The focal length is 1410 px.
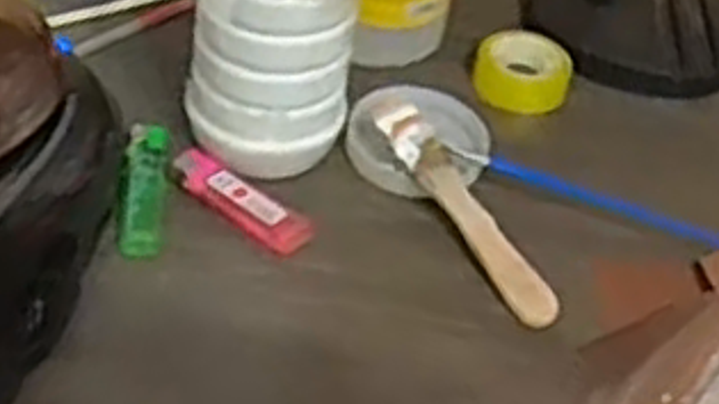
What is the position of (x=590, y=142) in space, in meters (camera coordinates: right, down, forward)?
(0.124, -0.032, 0.768)

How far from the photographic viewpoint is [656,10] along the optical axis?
813mm

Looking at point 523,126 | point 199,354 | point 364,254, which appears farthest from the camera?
point 523,126

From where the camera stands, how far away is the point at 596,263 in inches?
26.11

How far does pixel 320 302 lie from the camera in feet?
2.079

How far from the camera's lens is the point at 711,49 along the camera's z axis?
2.659ft

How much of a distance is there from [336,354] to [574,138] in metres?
0.221

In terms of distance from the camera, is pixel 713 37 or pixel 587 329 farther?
pixel 713 37

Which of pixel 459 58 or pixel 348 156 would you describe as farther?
pixel 459 58

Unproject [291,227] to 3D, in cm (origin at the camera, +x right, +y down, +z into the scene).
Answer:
(-3.2, 1.2, 65.9)

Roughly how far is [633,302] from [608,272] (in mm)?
19

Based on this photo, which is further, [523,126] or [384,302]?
[523,126]

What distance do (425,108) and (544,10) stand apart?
134 mm

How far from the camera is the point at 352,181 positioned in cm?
69.6

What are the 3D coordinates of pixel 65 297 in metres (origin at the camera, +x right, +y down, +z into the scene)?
(-0.124, 0.040, 0.592)

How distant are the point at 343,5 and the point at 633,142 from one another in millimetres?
214

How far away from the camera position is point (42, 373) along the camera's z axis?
578mm

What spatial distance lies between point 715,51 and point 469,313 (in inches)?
10.40

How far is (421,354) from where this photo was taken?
62.1cm

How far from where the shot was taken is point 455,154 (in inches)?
27.36

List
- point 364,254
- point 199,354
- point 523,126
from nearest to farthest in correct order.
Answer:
point 199,354, point 364,254, point 523,126

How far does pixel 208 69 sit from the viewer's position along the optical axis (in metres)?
0.663

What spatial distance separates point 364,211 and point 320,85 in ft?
0.221
